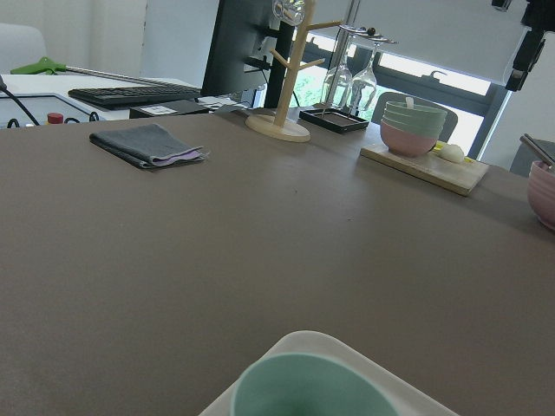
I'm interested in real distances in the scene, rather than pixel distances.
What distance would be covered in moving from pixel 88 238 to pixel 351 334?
251 millimetres

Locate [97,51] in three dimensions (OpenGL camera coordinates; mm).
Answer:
(-1043, 920, -2328)

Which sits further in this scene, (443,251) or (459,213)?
(459,213)

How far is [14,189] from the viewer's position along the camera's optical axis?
0.415 m

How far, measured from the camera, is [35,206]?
15.59 inches

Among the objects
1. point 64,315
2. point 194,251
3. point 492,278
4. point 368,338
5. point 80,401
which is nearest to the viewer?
point 80,401

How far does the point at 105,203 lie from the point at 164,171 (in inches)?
4.98

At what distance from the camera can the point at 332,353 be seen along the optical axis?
11.56 inches

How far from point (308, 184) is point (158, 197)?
0.826ft

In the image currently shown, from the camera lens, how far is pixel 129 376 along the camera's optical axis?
0.252 meters

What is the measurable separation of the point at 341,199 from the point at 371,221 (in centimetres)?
6.7

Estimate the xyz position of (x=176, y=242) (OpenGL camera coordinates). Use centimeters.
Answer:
(-10.1, -3.2, -40.0)

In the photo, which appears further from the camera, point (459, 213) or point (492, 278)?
point (459, 213)

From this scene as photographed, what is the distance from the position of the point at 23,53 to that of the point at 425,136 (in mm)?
1776

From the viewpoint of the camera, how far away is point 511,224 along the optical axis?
707 mm

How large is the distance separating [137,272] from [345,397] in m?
0.210

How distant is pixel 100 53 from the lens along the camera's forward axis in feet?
7.635

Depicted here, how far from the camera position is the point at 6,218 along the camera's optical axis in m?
0.367

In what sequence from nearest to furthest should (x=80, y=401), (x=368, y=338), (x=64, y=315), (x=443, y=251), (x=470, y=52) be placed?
(x=80, y=401) → (x=64, y=315) → (x=368, y=338) → (x=443, y=251) → (x=470, y=52)

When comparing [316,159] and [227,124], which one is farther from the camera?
[227,124]

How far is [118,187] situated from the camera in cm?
47.3

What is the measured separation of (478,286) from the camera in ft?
1.542

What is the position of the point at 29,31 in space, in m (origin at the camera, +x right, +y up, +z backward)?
(-1.099, 0.790, -1.769)
